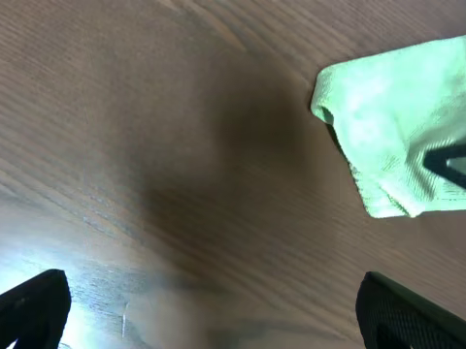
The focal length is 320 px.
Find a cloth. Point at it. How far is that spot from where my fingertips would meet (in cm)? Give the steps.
Where the fingertips would meet: pixel (208, 286), depth ~ 9.5 cm
Cloth: pixel (412, 100), depth ~ 28.6 cm
Forward = object depth - fingertip depth = 28.6 - 9.5 = 19.1 cm
Right of the fingertips ~ 18.5 cm
Down from the fingertips ~ -10.2 cm
Distance = sqrt(forward**2 + right**2 + down**2) = sqrt(19.1**2 + 18.5**2 + (-10.2)**2) = 28.5 cm
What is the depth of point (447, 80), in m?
0.29
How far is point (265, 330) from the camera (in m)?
0.24
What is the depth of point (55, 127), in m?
0.22
